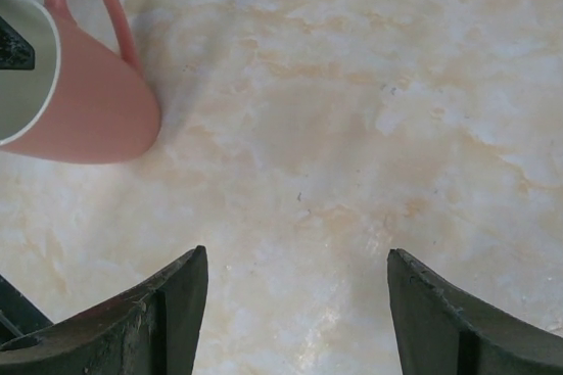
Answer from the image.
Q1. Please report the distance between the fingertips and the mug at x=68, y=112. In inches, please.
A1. 6.3 inches

